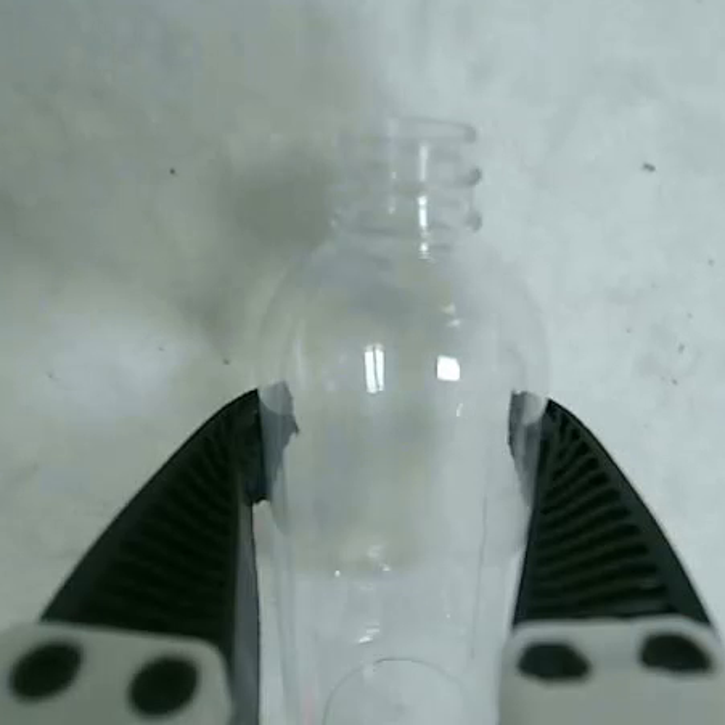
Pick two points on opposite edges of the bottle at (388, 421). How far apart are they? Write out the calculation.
Actual size ≈ 5.0 cm
Edge pixels: (262, 421), (536, 421)
Size in pixels = 536 - 262 = 274 px
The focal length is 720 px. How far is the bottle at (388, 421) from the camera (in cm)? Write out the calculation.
Distance = focal length · actual size / size in pixels = 720 · 5.0 / 274 = 13.1 cm
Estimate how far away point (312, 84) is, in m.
0.125
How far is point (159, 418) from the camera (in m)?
0.145
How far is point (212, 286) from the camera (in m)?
0.136
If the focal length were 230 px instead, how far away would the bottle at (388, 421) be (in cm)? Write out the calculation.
Distance = focal length · actual size / size in pixels = 230 · 5.0 / 274 = 4.2 cm
